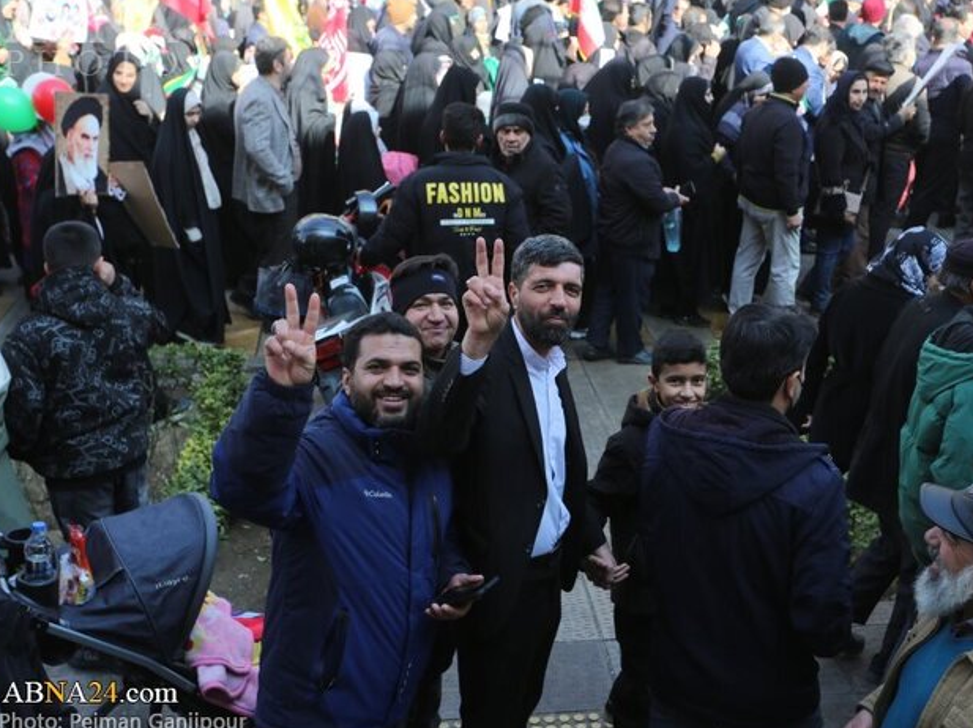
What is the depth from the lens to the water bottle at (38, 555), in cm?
416.8
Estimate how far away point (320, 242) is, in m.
5.730
